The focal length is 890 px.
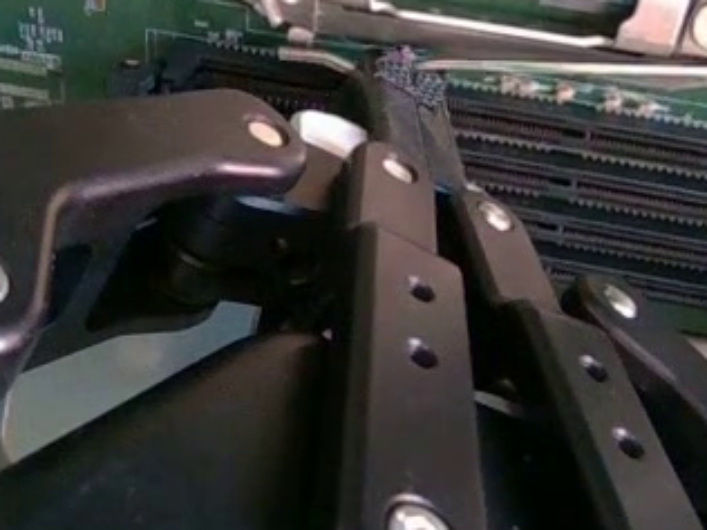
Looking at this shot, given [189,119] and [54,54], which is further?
[54,54]

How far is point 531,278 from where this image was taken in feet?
0.39

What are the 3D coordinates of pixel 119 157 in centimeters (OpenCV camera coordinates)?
(-2.5, -1.2, 9.5)

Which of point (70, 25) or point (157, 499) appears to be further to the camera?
point (70, 25)

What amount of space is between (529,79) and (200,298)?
73mm

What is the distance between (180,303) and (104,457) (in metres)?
0.05

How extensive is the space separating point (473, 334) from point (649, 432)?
2.6 cm

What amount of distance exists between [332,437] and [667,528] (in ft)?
0.10

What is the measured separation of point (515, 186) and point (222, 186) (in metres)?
0.08

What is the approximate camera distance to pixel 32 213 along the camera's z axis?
0.267 ft

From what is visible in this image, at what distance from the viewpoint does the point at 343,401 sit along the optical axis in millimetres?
77

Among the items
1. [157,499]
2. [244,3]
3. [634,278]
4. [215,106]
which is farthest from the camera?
[634,278]

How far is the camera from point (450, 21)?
0.14 m

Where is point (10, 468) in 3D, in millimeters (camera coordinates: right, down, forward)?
(-26, 15, 68)

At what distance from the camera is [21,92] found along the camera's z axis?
0.576ft

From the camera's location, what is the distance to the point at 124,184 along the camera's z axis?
0.09m

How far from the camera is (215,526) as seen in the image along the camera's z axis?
0.07 meters

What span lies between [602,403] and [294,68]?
90mm

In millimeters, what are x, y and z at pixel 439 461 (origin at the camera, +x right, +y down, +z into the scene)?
(7, 16, 74)

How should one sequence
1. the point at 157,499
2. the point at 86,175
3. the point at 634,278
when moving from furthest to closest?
the point at 634,278 > the point at 86,175 > the point at 157,499

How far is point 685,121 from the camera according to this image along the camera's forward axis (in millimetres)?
155

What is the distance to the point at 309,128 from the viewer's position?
0.13 m

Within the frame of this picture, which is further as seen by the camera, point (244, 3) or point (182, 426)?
point (244, 3)
